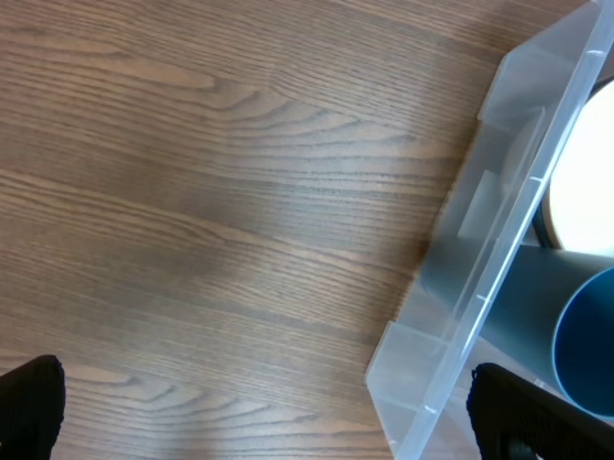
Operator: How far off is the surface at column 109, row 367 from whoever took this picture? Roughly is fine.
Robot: Depth: 38 cm.
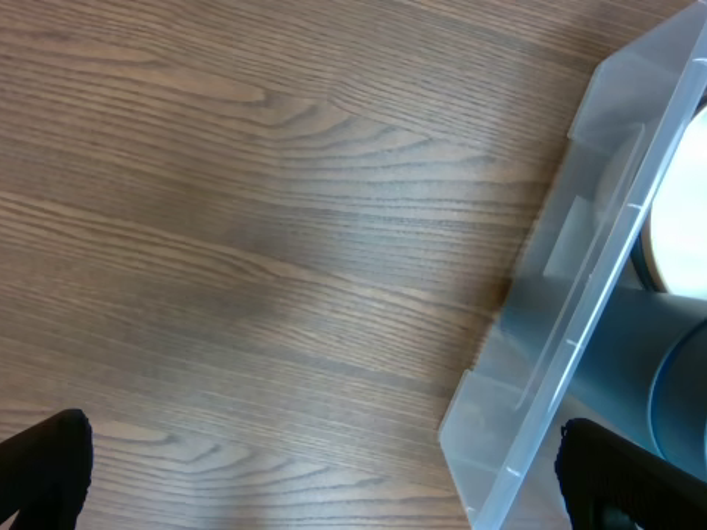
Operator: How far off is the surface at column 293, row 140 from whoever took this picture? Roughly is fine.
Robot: Depth: 37 cm.
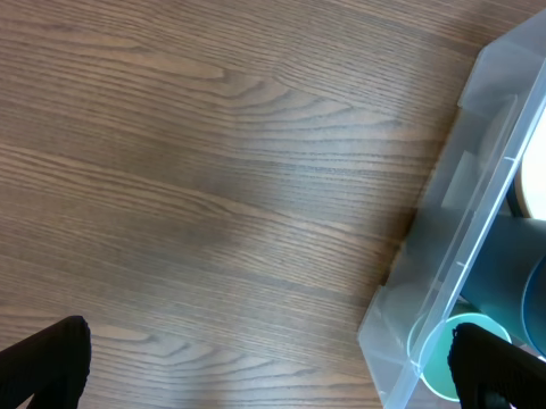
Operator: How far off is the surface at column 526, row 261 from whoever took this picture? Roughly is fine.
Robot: Depth: 23 cm.
